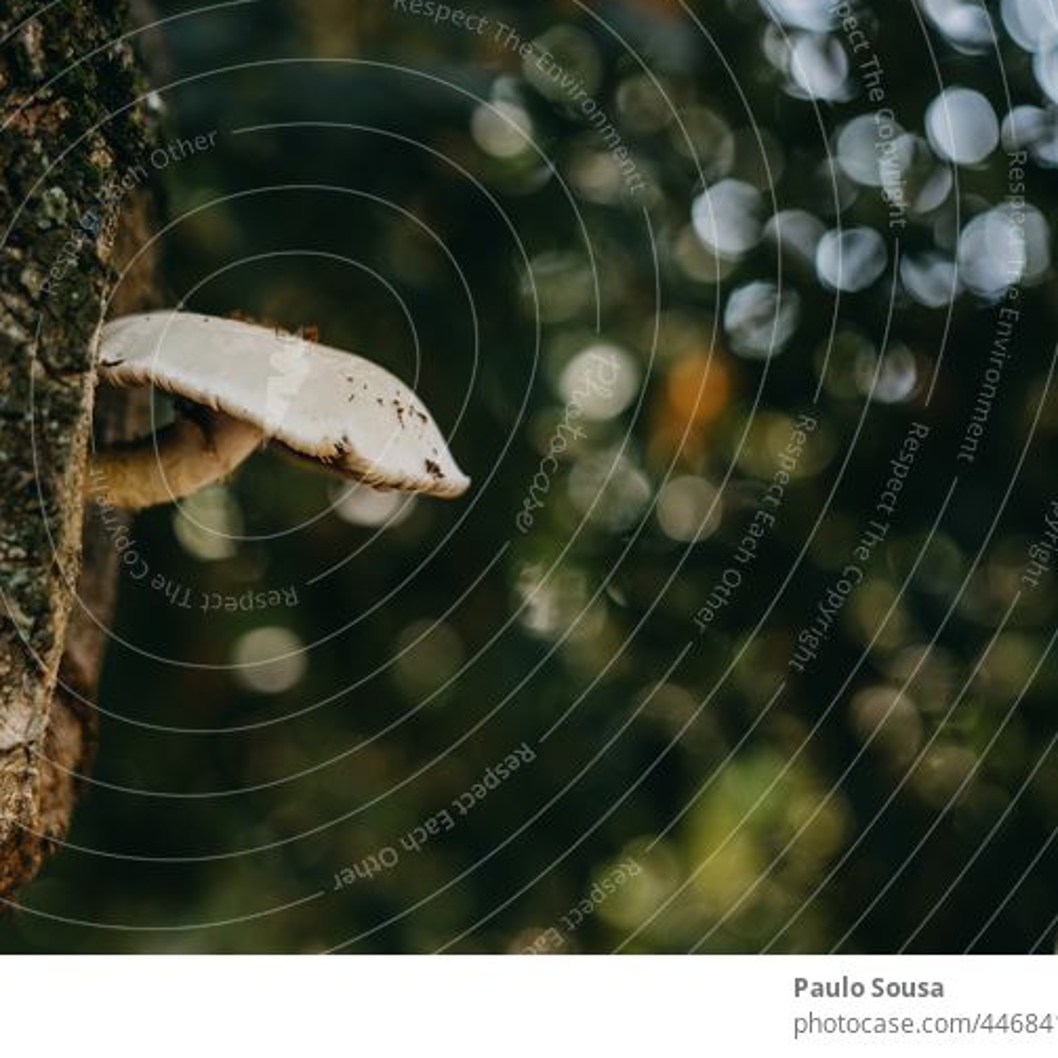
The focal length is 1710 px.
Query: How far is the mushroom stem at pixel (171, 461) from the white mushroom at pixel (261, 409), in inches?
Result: around 2.0in
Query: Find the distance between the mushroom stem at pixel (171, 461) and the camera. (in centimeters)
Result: around 43.3cm
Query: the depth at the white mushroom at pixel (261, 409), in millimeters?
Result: around 390mm
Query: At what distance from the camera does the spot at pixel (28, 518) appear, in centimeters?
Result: around 39.1cm
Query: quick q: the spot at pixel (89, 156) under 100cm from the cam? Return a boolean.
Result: true
